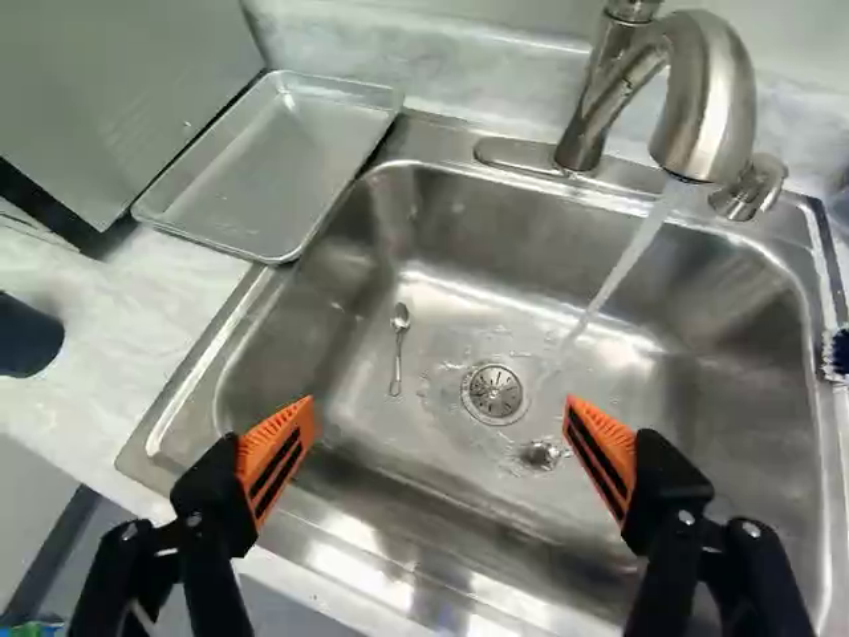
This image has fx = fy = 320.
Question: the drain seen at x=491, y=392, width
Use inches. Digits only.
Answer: 3.8

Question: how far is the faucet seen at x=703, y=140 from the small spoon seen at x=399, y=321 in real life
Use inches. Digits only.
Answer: 17.3

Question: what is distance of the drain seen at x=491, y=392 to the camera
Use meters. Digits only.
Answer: 0.505

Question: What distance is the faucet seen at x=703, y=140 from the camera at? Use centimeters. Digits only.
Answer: 16.4

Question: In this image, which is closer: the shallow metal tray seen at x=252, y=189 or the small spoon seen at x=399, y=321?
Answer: shallow metal tray

